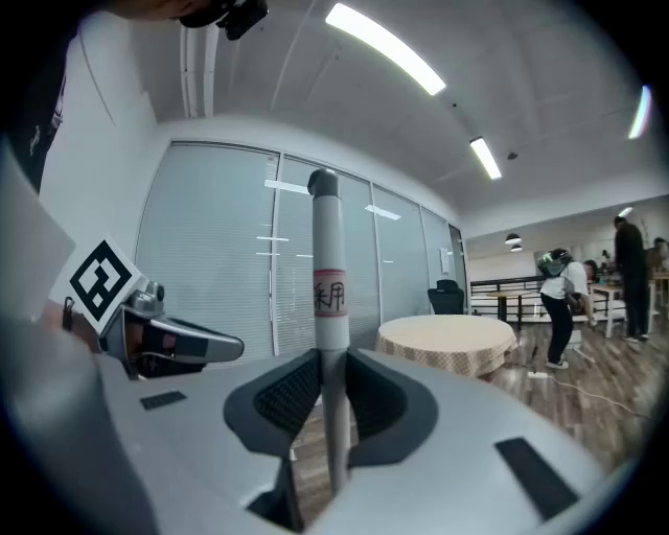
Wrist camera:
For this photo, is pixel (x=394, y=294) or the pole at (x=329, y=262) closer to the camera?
the pole at (x=329, y=262)
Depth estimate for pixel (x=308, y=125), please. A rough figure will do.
5ft
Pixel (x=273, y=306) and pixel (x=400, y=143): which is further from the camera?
pixel (x=400, y=143)
